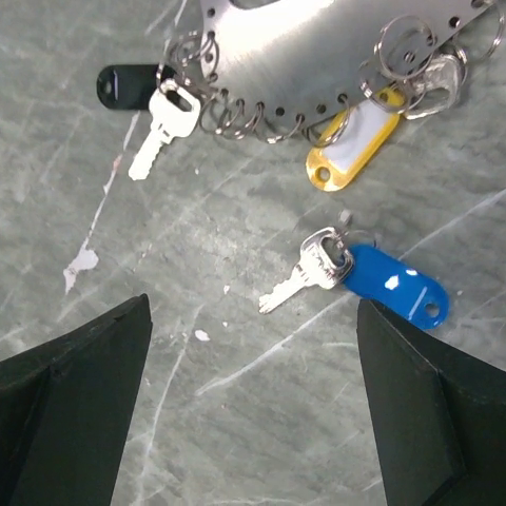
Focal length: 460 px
In a horizontally flipped copy of this photo, which side would the blue-headed key at (383, 279) be on compared with the black-tagged key at (124, 81), right or left?
A) left B) right
Answer: A) left
Which of the yellow tag at (336, 162) or the black-tagged key at (124, 81) does not have the other one to its right, from the camera's view?
A) the yellow tag B) the black-tagged key
Answer: A) the yellow tag
